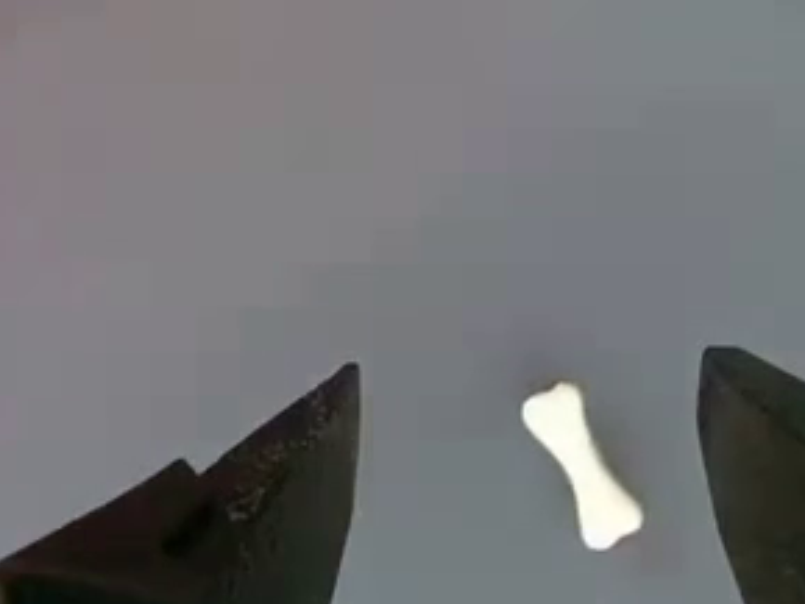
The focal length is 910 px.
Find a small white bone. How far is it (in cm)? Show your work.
Position in the image: (583, 471)
Edges: (544, 387), (619, 539)
Span in the image = sqrt((619 - 544)^2 + (539 - 387)^2) = 169 px
Actual span: about 2.6 cm
Distance from the camera = focal length * actual span / span in the image = 910 * 2.6 / 169 = 14.0 cm
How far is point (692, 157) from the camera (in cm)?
13.8
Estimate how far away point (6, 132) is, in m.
0.145
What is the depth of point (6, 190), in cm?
14.5
